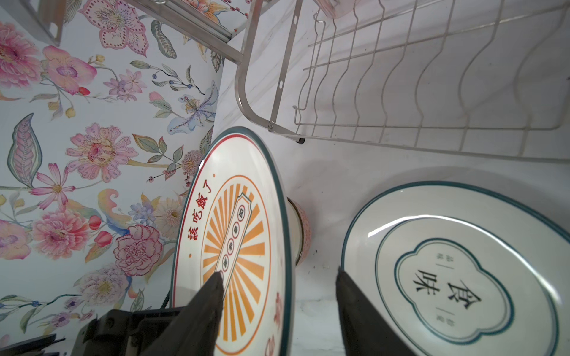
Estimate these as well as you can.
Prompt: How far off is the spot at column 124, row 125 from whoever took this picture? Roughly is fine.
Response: approx. 59 cm

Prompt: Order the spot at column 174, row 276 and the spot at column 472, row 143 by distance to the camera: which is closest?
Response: the spot at column 472, row 143

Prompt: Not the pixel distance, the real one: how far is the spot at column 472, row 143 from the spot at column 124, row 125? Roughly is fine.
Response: approx. 77 cm

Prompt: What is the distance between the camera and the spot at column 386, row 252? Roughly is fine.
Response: approx. 25 cm

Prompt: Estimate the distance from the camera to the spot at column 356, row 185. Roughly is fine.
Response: approx. 29 cm

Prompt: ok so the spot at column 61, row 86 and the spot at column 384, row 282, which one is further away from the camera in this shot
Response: the spot at column 61, row 86

